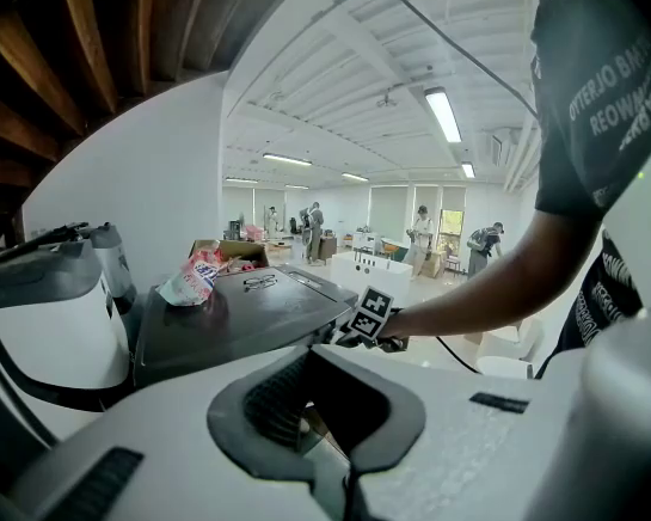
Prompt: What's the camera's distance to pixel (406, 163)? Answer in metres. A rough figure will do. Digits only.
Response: 4.2

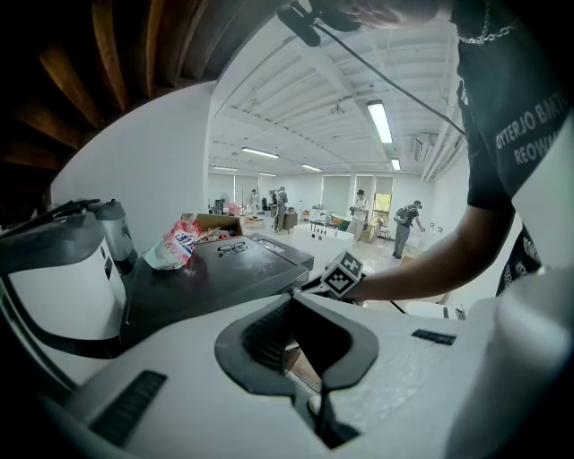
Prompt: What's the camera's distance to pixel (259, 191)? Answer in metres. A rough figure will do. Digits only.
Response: 5.9

